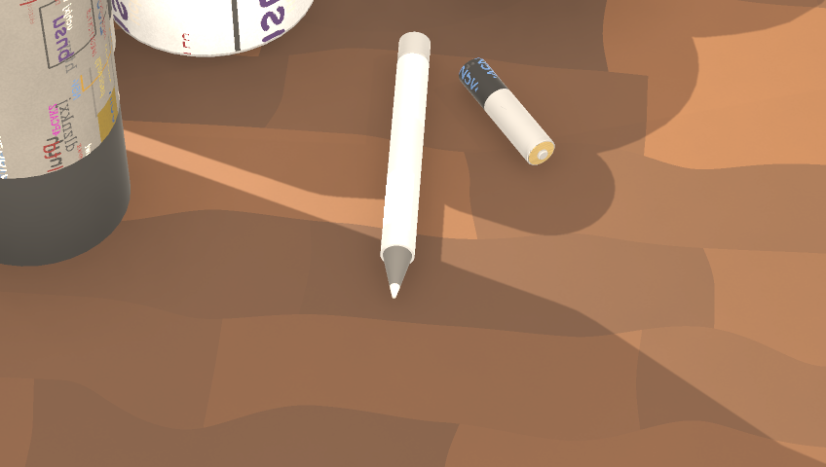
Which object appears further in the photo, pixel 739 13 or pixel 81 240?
pixel 739 13

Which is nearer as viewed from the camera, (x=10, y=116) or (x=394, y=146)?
(x=10, y=116)

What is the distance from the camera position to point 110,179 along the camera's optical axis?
735 millimetres

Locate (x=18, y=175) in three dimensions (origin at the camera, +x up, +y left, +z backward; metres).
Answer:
(0.017, 0.117, -0.709)

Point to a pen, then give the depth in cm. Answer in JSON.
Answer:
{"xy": [405, 158], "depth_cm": 75.7}

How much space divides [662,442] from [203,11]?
0.699ft

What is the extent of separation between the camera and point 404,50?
79.1cm

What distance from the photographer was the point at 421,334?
0.72 meters

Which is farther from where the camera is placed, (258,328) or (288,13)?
(288,13)

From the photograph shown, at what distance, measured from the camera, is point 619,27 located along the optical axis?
2.665 ft

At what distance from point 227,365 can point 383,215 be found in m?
0.08

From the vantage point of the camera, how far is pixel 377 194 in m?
0.76

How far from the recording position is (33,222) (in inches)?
28.56

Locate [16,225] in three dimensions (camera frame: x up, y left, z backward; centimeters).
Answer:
(0.3, 12.1, -72.6)

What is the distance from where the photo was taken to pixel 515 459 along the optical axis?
691mm

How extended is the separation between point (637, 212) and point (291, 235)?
0.360 ft

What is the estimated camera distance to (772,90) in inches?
31.18

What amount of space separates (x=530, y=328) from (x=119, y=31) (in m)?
0.19
